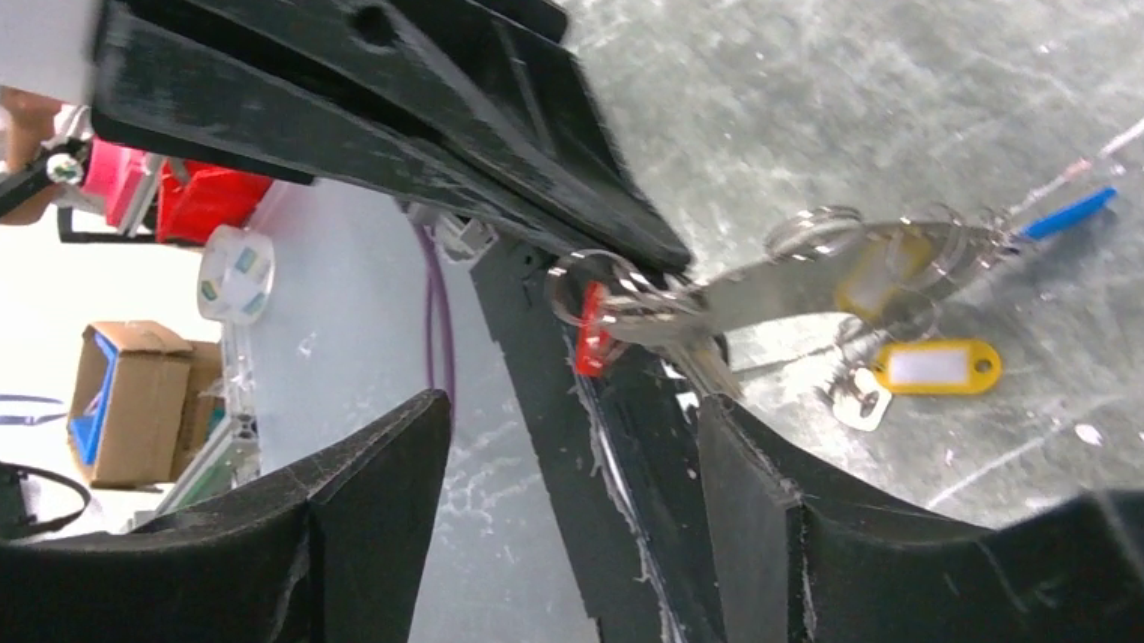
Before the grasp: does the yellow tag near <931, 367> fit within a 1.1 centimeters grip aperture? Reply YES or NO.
NO
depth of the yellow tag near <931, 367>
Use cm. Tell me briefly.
26.4 centimeters, roughly.
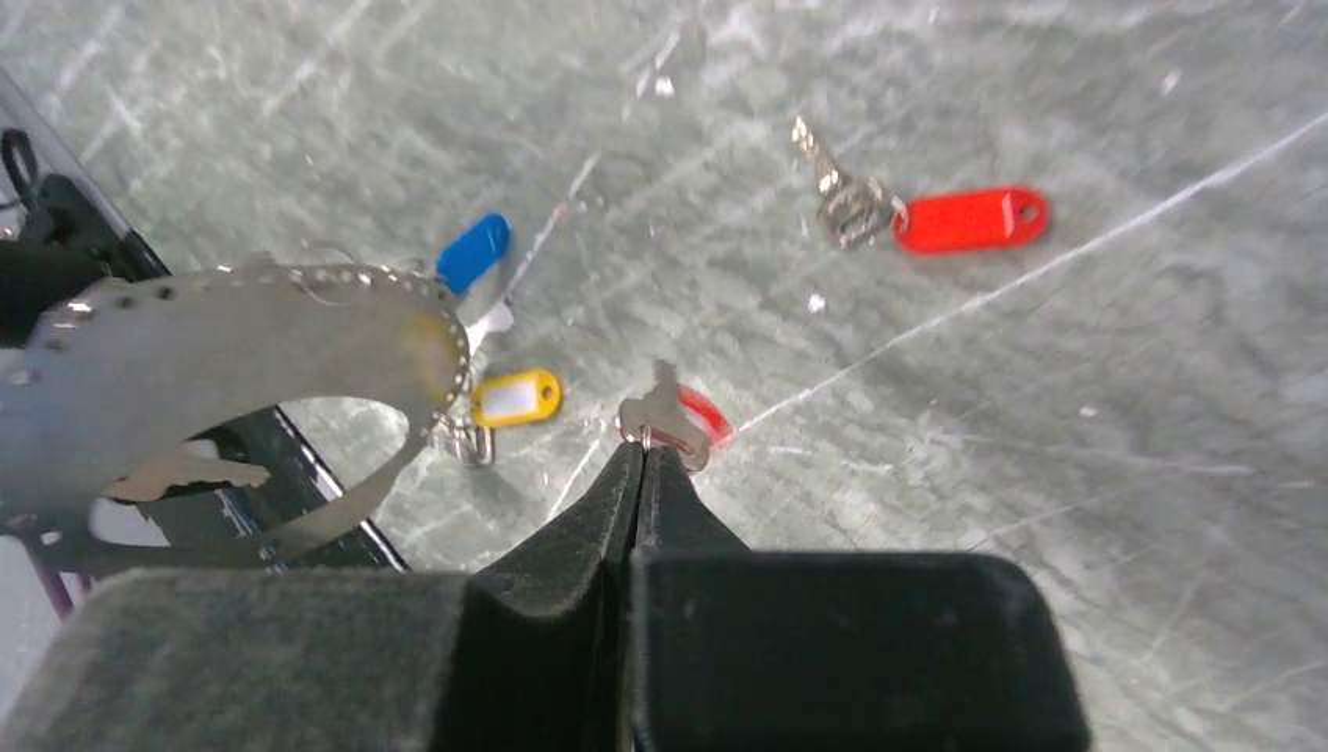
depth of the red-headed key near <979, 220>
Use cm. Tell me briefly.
23.0 centimeters, roughly.
